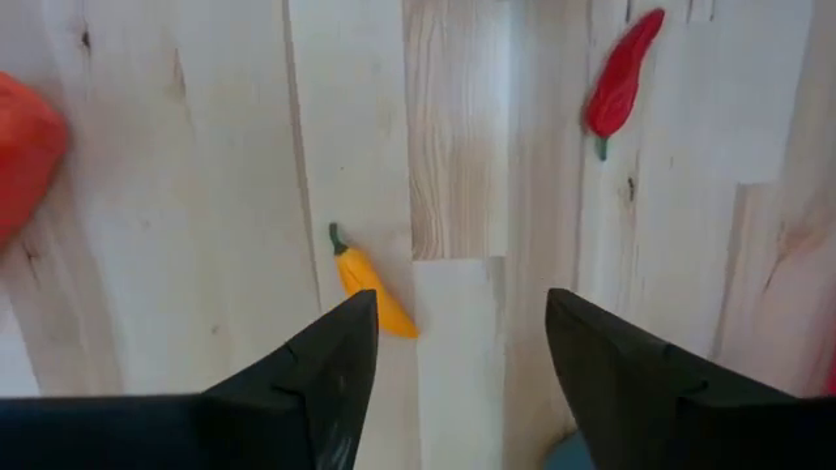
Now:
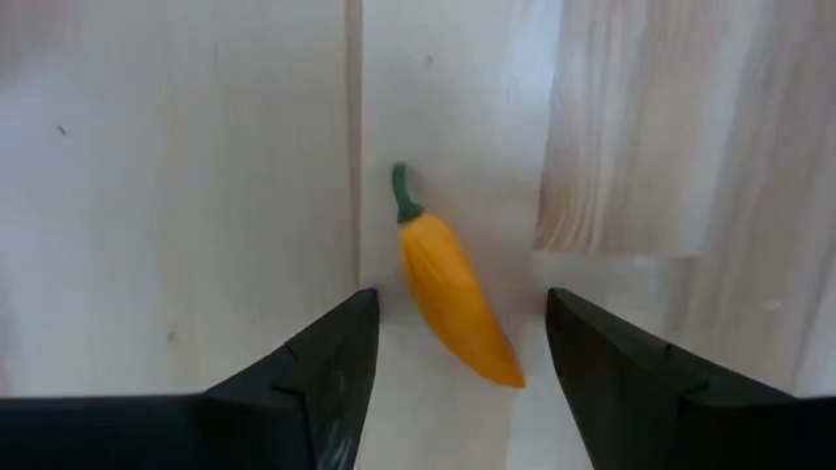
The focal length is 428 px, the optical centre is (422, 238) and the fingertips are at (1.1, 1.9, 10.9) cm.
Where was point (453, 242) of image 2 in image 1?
[366, 262]
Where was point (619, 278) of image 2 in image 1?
[463, 273]
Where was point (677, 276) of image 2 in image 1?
[495, 269]
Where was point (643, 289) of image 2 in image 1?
[477, 277]
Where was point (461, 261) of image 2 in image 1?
[370, 272]
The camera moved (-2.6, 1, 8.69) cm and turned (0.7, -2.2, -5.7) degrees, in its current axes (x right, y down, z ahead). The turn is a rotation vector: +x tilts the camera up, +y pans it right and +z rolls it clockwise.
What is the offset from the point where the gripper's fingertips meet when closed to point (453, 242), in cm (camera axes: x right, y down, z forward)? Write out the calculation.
Same point in image 1: (366, 262)
Lens distortion: small
Corrected for the turn = (366, 262) rotated by (-0.7, 2.2, 5.7) degrees = (380, 262)
Parallax in x = 380 - 453 = -73 px
Pixels from centre = 380 - 422 = -42 px
Depth = (focal length * move right - pixels from centre * move ahead) / parallax = (428 * (-2.6) - (-42) * 8.69) / (-73) = (-1112.8 - (-364.98)) / (-73) = -747.82 / (-73) = 10.2 cm
Right of the camera = (x - centre x) * depth / focal length = (453 - 422) * 10.2 / 428 = 0.7 cm
Down from the camera = (y - centre y) * depth / focal length = (242 - 238) * 10.2 / 428 = 0.1 cm
From the fingertips = (right, down, depth) - fingertips = (0.7, 0.1, 10.2) - (1.1, 1.9, 10.9) = (-0.4, -1.8, -0.7) cm
Would the fingertips close on that exact spot? no
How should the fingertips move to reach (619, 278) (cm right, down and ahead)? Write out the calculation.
Same point in image 1: (463, 273)
Lens distortion: small
Corrected for the turn = (463, 273) rotated by (-0.7, 2.2, 5.7) degrees = (476, 283)
Parallax in x = 476 - 619 = -143 px
Pixels from centre = 476 - 422 = 54 px
Depth = (focal length * move right - pixels from centre * move ahead) / parallax = (428 * (-2.6) - 54 * 8.69) / (-143) = (-1112.8 - 469.26) / (-143) = -1582.06 / (-143) = 11.1 cm
Right of the camera = (x - centre x) * depth / focal length = (619 - 422) * 11.1 / 428 = 5.1 cm
Down from the camera = (y - centre y) * depth / focal length = (278 - 238) * 11.1 / 428 = 1.0 cm
From the fingertips = (right, down, depth) - fingertips = (5.1, 1.0, 11.1) - (1.1, 1.9, 10.9) = (4.0, -0.9, 0.2) cm
Would the fingertips close on that exact spot? maybe
